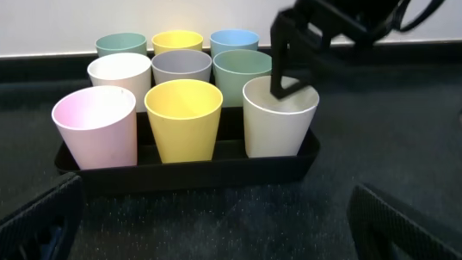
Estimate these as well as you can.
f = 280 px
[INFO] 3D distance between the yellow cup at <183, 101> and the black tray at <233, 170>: 89 millimeters
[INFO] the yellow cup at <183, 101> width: 64 millimeters
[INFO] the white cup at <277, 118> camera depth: 256 millimeters
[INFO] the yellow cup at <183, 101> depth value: 301 millimeters
